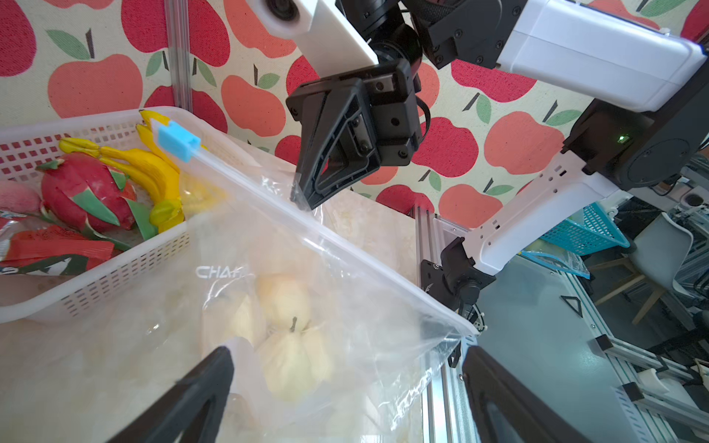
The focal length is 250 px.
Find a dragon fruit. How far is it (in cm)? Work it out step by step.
Location: (87, 189)
Opposite edges: (86, 154), (86, 228)
Span in the image = 228 - 154 = 74 px
Physical span: about 10.4 cm
Distance = focal length * physical span / span in the image = 250 * 10.4 / 74 = 35.1 cm
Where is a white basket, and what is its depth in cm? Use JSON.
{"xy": [55, 300], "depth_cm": 22.9}
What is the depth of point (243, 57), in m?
0.622
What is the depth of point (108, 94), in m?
0.516
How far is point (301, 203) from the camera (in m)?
0.154
